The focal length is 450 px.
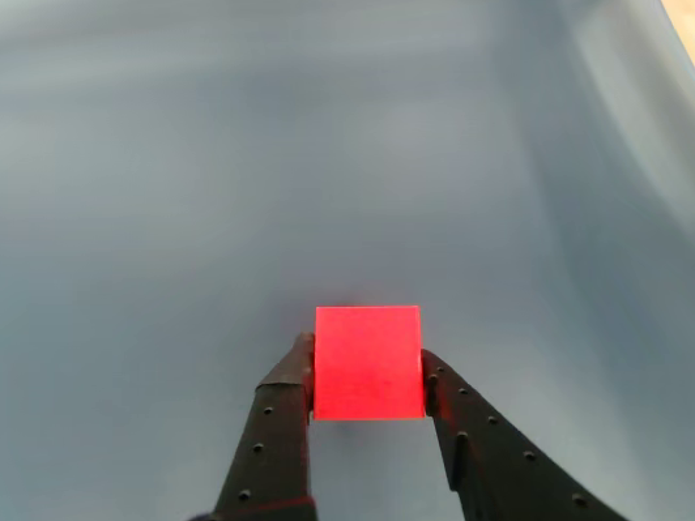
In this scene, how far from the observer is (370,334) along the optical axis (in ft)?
0.446

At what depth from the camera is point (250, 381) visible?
0.186 metres

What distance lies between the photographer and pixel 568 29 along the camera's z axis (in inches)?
9.48

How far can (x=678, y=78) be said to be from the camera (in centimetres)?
23.0

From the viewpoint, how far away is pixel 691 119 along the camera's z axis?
225 mm

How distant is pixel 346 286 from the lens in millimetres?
203

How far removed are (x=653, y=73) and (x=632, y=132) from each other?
36mm

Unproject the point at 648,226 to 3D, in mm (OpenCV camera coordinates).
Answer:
(144, -16, 214)

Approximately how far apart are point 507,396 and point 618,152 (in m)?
0.135

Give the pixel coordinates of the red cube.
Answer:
[366, 362]

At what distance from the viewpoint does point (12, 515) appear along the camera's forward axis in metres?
0.165

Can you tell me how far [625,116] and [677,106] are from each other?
0.028 meters

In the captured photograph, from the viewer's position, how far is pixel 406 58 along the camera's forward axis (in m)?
0.240

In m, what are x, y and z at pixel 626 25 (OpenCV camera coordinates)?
(0.149, -0.126, 0.239)
